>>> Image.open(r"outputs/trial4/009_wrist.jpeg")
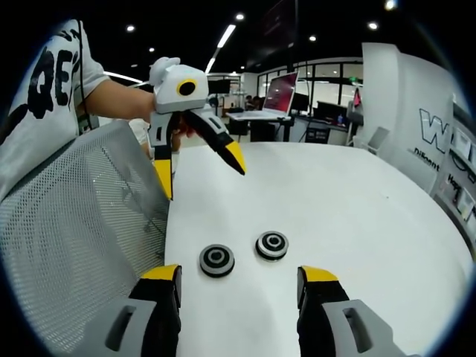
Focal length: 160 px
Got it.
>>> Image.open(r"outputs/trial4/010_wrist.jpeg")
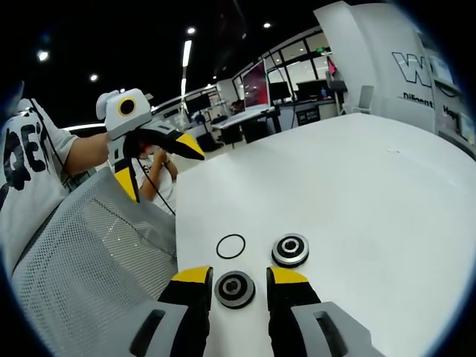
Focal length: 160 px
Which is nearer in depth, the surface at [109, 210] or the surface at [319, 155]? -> The surface at [109, 210]
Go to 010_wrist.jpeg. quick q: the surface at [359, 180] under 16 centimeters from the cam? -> No
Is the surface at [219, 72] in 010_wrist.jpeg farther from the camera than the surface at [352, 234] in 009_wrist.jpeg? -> Yes
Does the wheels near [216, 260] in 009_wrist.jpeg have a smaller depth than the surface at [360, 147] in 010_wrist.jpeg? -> Yes
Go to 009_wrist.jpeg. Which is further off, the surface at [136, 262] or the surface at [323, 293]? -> The surface at [136, 262]
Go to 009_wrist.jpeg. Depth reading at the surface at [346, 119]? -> About 190.3 centimeters
